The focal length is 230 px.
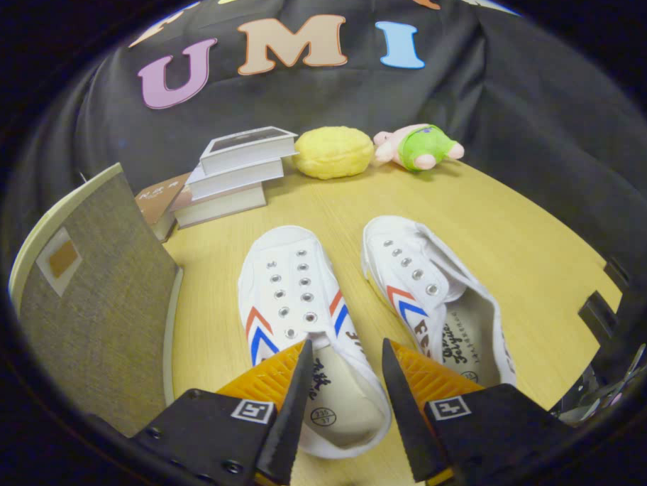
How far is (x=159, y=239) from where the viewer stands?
1.089 ft

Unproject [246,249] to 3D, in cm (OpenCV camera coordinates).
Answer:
(-10.4, 0.9, 30.4)

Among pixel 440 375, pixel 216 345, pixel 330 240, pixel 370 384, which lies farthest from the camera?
pixel 330 240

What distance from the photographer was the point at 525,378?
0.365ft

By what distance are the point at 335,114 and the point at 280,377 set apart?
0.848 m

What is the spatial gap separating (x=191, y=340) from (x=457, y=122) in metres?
1.151

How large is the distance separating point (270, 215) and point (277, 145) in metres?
0.137

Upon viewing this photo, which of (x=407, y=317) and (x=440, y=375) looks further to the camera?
(x=407, y=317)

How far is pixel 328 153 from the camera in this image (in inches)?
15.66

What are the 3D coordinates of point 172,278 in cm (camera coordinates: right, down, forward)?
(-19.8, 4.8, 25.5)

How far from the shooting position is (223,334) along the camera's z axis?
0.203 m

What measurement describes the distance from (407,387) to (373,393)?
0.040 metres

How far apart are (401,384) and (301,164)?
1.376 feet

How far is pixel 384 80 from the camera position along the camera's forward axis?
0.623 meters

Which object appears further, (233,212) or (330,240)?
(233,212)

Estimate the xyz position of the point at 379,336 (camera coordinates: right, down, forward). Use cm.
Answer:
(4.7, 9.3, 18.4)

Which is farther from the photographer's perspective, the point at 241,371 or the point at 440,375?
the point at 241,371

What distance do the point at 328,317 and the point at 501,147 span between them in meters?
1.069

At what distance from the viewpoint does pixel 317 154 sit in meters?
0.400

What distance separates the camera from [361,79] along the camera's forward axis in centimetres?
61.7

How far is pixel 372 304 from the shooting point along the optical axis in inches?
8.39

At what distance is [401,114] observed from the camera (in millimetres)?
725

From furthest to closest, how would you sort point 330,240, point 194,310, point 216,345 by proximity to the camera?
point 330,240 → point 194,310 → point 216,345
